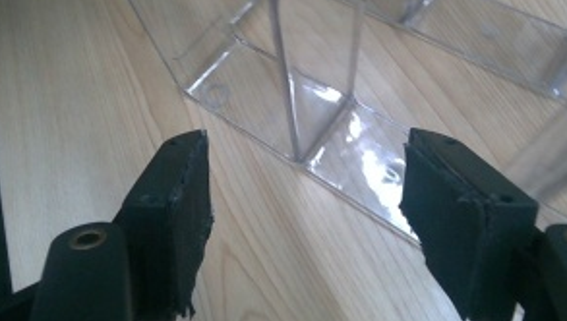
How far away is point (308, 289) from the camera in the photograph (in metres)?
0.18

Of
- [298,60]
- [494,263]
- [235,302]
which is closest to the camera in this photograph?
[494,263]

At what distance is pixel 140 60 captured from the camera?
0.794 ft

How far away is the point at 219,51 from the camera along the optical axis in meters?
0.24

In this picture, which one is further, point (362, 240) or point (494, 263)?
point (362, 240)

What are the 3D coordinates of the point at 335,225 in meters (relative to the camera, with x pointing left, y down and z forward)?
(-0.023, 0.029, 0.193)

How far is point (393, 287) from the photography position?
0.594ft

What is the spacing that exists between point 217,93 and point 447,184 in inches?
6.58

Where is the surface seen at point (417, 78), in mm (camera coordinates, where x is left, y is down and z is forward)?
(-69, -43, 219)

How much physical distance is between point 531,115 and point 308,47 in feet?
0.38

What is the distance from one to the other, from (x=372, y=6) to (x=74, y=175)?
189 mm

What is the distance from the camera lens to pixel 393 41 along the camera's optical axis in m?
0.23

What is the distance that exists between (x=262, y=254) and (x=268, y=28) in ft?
0.42

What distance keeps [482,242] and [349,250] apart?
0.391ft

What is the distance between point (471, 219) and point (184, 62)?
198mm

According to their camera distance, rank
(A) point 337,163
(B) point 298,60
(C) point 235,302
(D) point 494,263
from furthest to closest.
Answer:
(B) point 298,60, (A) point 337,163, (C) point 235,302, (D) point 494,263

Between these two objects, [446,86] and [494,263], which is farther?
[446,86]

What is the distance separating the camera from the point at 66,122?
0.23 metres

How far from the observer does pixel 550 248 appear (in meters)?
0.07

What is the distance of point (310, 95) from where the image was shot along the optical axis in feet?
0.72

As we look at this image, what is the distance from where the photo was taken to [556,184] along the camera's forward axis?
19.1 centimetres

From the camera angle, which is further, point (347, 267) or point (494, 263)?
point (347, 267)

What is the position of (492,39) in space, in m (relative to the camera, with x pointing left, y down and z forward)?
(-0.112, -0.065, 0.224)
